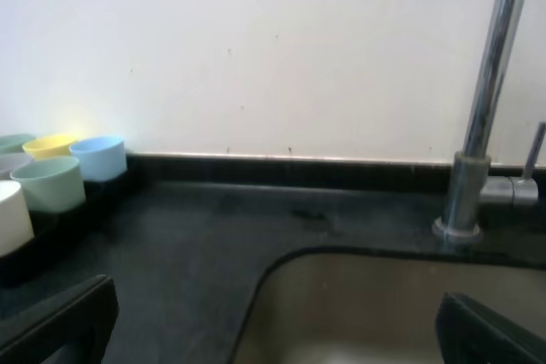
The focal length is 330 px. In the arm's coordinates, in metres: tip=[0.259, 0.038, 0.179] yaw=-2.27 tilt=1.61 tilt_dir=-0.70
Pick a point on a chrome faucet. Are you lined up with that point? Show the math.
Chrome faucet: at (480, 121)
Where the gripper would land if lowered vertically: below the picture
Gap right in the picture ≈ 0.210 m
Gap up in the picture ≈ 0.277 m
Picture right, in the arm's axes = (cos(yaw), sin(yaw)) = (cos(-2.27), sin(-2.27)) = (-0.644, -0.765)
Picture up, in the arm's axes = (-sin(yaw), cos(yaw)) = (0.765, -0.644)
Move = gap right × picture right + gap up × picture up = 0.210 × (-0.644, -0.765) + 0.277 × (0.765, -0.644) = (0.077, -0.339) m
Goal = tip + move = (0.259, 0.038) + (0.077, -0.339) = (0.336, -0.301) m
Length of the move = √(0.077² + (-0.339)²) = 0.348 m
Lined up (within 0.02 m)? 0.348 ≥ 0.02, so no
